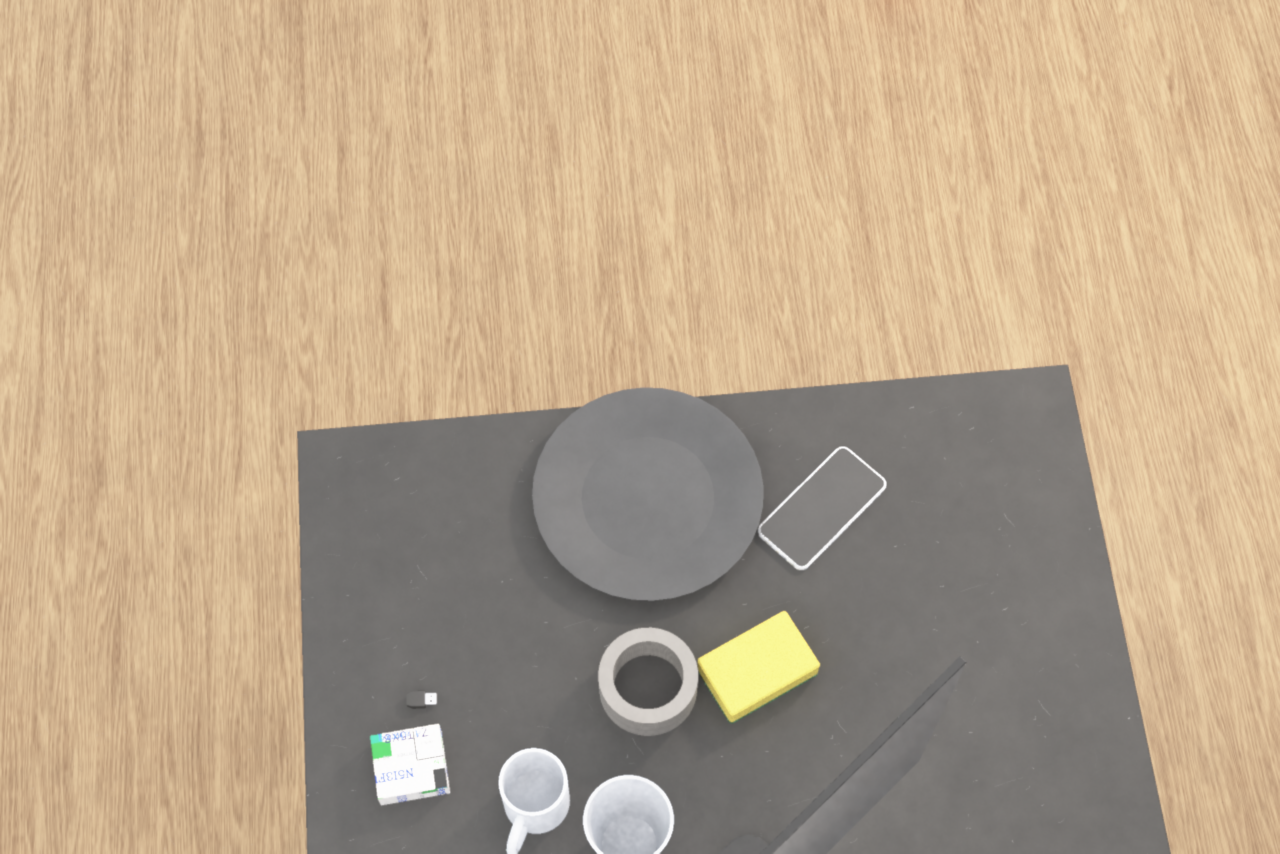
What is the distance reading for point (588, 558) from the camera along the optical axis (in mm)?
2178

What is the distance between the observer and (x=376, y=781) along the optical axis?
205.6 cm

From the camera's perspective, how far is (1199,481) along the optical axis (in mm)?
3067

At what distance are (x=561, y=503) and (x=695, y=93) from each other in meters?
1.358

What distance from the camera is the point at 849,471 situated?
222.7 cm

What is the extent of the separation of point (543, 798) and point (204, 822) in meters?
0.954

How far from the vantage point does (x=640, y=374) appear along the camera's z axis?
314.9 centimetres

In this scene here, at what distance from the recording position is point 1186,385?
123.55 inches

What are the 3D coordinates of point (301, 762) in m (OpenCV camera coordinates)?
(-0.500, 0.496, 2.880)

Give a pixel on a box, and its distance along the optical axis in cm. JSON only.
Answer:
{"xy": [409, 764], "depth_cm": 206.4}

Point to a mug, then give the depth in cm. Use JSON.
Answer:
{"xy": [533, 794], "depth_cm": 207.4}

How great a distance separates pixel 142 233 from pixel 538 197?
0.665 meters

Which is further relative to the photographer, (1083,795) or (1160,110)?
(1160,110)

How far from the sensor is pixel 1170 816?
284.3 cm

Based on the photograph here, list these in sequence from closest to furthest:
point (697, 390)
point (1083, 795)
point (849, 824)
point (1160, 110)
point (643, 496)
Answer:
point (849, 824)
point (1083, 795)
point (643, 496)
point (697, 390)
point (1160, 110)

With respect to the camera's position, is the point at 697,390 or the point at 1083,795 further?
the point at 697,390

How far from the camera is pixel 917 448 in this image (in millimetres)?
2248

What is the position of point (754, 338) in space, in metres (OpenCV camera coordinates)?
(0.187, -0.144, 3.176)

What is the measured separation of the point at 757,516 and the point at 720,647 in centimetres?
16.5
